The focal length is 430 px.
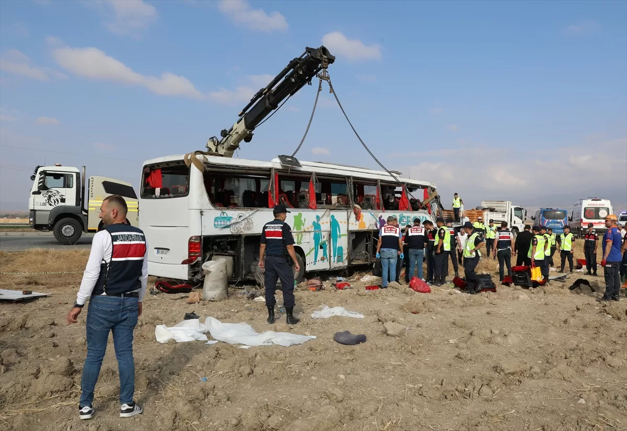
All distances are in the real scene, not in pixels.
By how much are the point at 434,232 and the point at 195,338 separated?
23.9ft

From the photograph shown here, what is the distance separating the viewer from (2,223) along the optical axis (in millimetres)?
42125

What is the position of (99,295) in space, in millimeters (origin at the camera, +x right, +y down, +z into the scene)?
(-1647, 612, 3324)

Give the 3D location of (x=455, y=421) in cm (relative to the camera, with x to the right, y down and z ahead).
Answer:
(112, 163, 342)

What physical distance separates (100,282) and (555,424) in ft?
12.1

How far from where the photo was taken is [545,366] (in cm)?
469

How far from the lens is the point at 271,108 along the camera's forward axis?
36.4 ft

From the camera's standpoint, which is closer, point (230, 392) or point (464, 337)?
point (230, 392)

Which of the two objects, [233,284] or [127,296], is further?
[233,284]

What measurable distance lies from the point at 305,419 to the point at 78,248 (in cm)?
1516

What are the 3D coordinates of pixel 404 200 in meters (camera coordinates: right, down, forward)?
(2.63, -0.45, 12.51)

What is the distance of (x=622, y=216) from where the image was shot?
95.2 ft

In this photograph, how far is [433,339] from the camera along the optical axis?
562 centimetres

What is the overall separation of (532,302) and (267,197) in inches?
227

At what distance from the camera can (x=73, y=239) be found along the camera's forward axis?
56.6 ft

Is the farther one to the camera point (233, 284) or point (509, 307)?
point (233, 284)

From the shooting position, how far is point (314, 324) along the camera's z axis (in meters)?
6.35

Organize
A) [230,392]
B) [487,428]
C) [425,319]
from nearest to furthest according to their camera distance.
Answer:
[487,428] < [230,392] < [425,319]

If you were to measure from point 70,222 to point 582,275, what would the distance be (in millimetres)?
18335

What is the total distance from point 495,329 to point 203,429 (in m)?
4.14

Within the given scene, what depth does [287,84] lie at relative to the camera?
411 inches

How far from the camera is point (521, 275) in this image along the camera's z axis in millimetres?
10062

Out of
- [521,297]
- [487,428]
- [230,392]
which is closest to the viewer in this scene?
[487,428]
